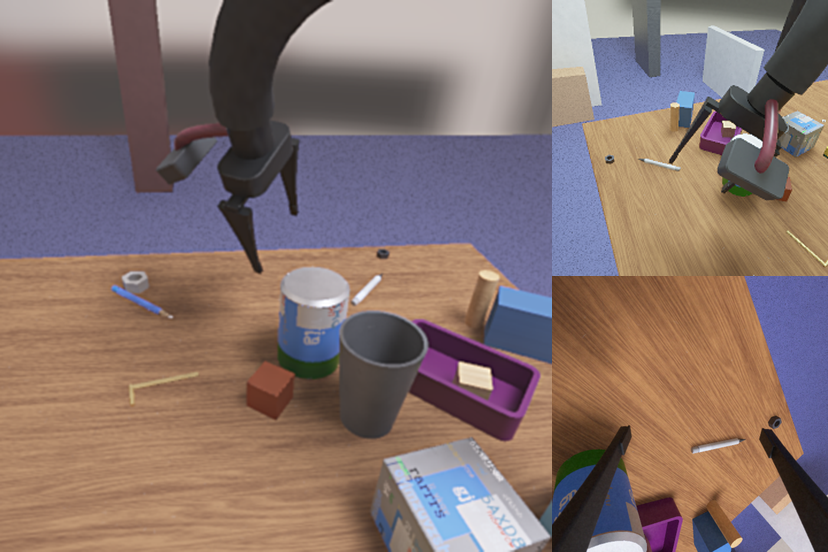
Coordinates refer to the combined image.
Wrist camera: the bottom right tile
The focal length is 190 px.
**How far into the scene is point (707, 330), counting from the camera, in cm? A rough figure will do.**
Approximately 21 centimetres.

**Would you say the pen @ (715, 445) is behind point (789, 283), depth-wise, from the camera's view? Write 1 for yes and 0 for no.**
0

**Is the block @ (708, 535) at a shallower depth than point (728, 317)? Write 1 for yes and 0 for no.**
0

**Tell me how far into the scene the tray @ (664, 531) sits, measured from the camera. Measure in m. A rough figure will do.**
Looks like 0.34 metres.

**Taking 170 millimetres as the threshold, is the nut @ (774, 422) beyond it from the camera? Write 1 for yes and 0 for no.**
1

